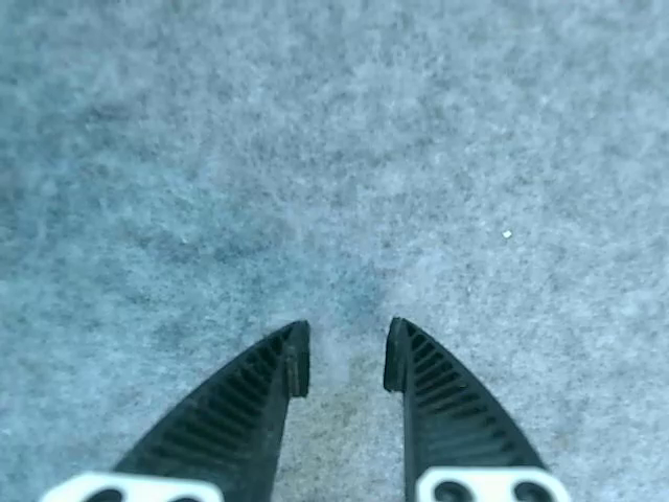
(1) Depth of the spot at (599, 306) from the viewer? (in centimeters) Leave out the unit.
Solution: 13.2
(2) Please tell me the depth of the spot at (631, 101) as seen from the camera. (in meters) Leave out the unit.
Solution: 0.120
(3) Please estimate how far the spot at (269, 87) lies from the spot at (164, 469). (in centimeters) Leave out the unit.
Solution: 8.2
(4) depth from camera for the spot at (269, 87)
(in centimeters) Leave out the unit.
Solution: 11.1
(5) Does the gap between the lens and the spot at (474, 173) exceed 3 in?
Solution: yes
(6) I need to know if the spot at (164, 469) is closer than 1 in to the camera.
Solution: no
